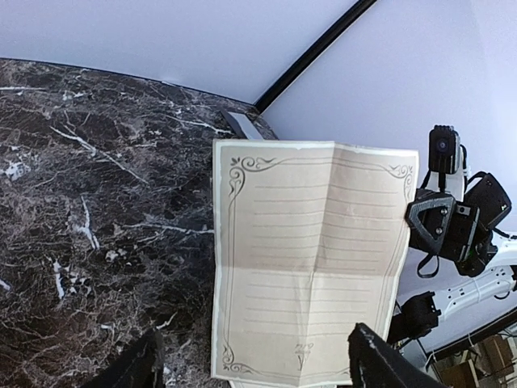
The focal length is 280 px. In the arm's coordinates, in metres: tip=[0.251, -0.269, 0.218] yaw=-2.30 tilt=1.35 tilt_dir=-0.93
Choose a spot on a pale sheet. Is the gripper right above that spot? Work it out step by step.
Pale sheet: at (313, 230)
Where the gripper would land: (113, 383)
Error right in the image ≈ 0.077 m
Error up in the image ≈ 0.113 m
Image right, in the arm's axes = (cos(yaw), sin(yaw)) = (cos(-2.30), sin(-2.30)) = (-0.666, -0.746)
Image up, in the arm's axes = (-sin(yaw), cos(yaw)) = (0.746, -0.666)
Move = error right * image right + error up * image up = 0.077 * (-0.666, -0.746) + 0.113 * (0.746, -0.666) = (0.033, -0.133) m
Target = tip + move = (0.251, -0.269) + (0.033, -0.133) = (0.284, -0.402) m
Length of the move = sqrt(0.033^2 + (-0.133)^2) = 0.137 m
Lined up (within 0.02 m)? 0.137 >= 0.02, so no
